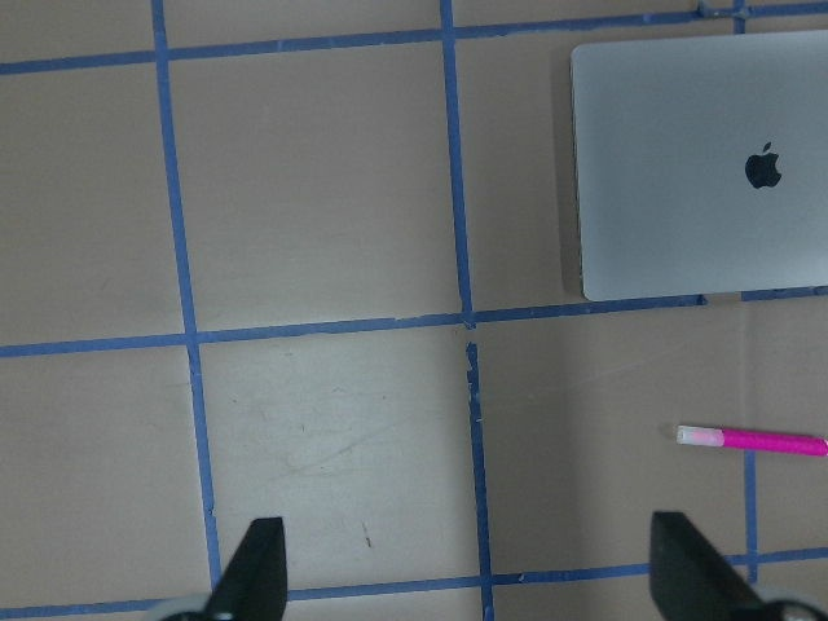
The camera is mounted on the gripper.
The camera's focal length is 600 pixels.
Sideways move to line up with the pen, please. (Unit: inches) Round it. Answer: right by 9in
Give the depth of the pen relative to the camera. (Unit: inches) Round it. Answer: 21in
